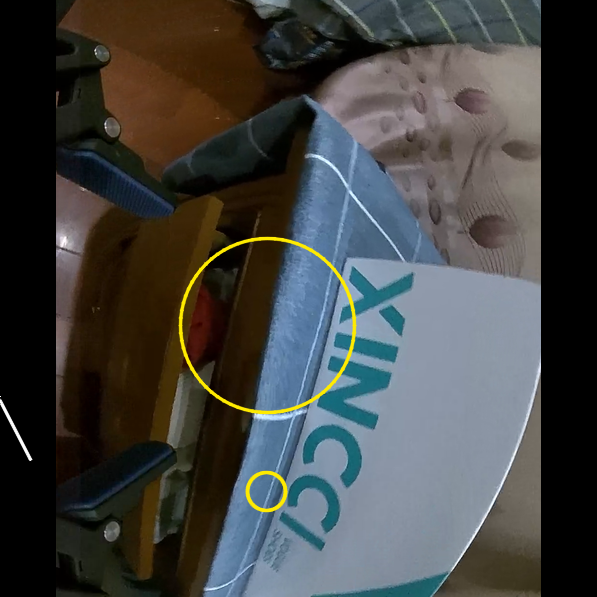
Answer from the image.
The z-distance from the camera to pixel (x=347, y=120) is 517 millimetres.
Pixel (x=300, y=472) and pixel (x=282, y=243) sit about 134 millimetres from each other.
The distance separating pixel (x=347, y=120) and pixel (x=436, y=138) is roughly 179 millimetres.
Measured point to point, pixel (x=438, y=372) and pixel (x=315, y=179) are 114 millimetres apart.
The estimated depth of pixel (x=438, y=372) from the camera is 129 millimetres.
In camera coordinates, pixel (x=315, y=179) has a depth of 148 millimetres.
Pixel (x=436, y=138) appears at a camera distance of 449 millimetres.
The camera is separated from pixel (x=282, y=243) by 149 millimetres.
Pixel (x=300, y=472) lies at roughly 160 millimetres from the camera.
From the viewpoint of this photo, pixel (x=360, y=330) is 162 millimetres away.
